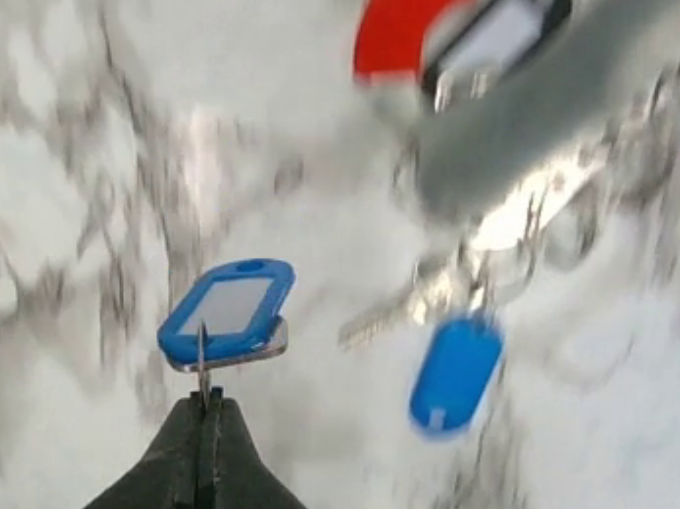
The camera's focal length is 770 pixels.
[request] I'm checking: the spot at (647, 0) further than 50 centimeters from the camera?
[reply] no
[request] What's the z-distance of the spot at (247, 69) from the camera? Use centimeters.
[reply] That's 24.4 centimeters.
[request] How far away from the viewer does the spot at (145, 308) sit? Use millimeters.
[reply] About 273 millimeters from the camera.
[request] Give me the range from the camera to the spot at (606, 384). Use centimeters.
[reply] I'd say 26.8 centimeters.
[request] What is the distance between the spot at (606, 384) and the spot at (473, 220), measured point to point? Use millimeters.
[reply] Estimated: 74 millimeters.
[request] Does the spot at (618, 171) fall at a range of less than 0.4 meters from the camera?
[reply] yes
